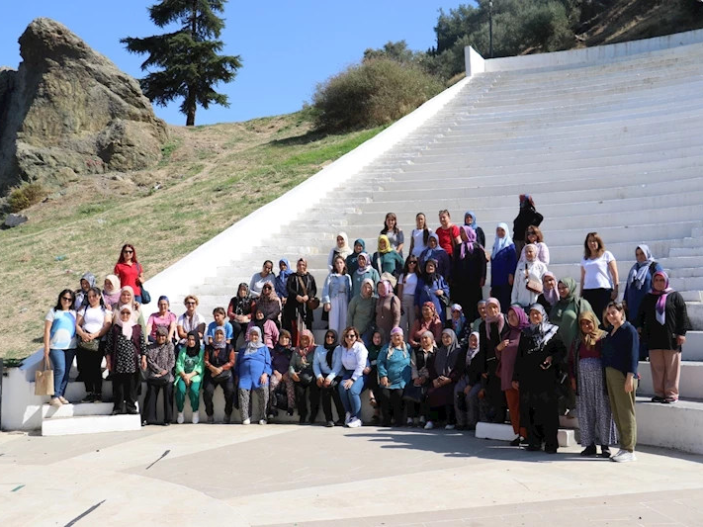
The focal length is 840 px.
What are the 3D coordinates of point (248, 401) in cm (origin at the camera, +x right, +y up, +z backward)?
(-112, -151, -915)

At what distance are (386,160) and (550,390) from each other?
402 inches

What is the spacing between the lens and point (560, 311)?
24.8 ft

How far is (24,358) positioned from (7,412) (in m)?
1.88

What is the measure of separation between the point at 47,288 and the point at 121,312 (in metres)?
5.16

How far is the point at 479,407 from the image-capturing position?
8331 millimetres

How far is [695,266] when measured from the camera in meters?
9.19

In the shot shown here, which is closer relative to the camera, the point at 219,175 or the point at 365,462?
the point at 365,462

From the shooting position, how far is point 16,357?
1080 centimetres

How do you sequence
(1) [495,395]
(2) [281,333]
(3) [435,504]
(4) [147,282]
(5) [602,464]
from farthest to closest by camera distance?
(4) [147,282], (2) [281,333], (1) [495,395], (5) [602,464], (3) [435,504]

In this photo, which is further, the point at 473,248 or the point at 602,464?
the point at 473,248

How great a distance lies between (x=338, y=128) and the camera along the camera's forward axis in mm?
26044

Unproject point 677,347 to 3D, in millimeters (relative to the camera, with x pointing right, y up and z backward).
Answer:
(2761, -712, -7168)

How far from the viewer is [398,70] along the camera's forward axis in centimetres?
2613

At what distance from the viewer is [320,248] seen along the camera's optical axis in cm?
1252

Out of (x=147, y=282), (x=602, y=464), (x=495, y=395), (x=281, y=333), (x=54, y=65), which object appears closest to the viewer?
(x=602, y=464)

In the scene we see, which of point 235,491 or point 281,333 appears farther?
point 281,333

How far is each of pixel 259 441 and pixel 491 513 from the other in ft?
10.9

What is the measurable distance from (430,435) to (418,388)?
662mm

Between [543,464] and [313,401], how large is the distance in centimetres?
311

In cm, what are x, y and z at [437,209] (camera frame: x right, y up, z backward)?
(132, 84, -1296)

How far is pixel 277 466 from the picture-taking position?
22.3ft

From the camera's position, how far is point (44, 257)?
15.6 meters
